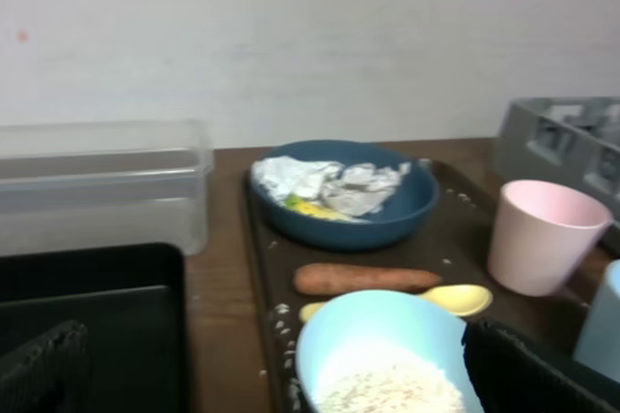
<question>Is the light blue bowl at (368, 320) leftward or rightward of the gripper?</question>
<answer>Right!</answer>
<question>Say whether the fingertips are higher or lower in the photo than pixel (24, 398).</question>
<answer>In the photo, the fingertips appear higher than pixel (24, 398).</answer>
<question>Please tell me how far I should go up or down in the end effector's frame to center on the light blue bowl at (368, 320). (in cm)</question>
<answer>It's 12.8cm down in the gripper's frame.</answer>
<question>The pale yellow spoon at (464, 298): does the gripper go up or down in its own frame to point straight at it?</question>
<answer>Shift down.</answer>
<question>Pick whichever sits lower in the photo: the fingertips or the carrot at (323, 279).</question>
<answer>In the photo, the fingertips appear lower than the carrot at (323, 279).</answer>
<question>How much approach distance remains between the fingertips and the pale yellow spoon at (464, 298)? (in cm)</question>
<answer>Approximately 19.0cm.</answer>
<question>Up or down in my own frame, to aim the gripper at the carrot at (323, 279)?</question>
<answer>It's down.</answer>
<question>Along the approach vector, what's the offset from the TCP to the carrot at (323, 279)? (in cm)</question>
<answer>About 19.8cm along the axis.</answer>
